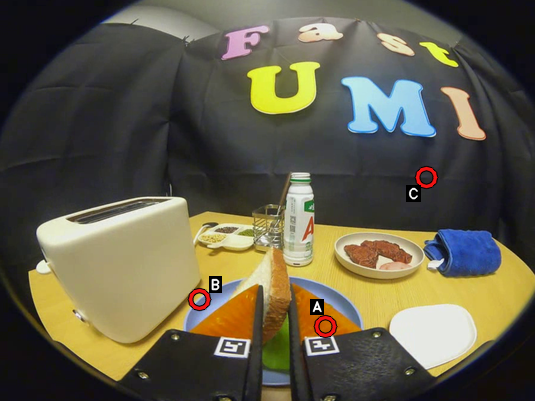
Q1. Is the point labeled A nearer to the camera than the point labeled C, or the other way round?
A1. point labeled A

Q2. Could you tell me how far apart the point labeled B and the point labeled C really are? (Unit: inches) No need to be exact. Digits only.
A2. 32

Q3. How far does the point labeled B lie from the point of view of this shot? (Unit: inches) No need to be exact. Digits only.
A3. 8

